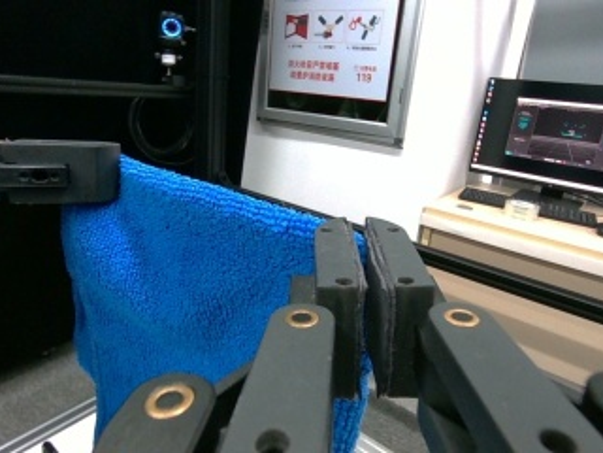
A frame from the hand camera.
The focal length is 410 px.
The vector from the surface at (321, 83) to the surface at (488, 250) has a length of 31.1 inches.
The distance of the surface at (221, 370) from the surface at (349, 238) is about 3.8 inches.
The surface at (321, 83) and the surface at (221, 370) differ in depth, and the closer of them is the surface at (221, 370).
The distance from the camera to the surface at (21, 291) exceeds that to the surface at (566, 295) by 22.4 inches.
